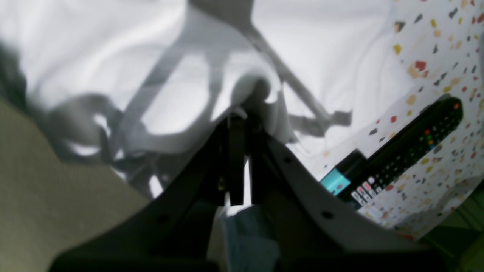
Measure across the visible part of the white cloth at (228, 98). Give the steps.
Physical size ≈ 28.5 cm
Endpoints: (25, 98), (399, 98)
Size in pixels = 399 − 25 = 374 px
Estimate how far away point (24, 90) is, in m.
0.103
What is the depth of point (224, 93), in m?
0.121
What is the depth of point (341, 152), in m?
0.213
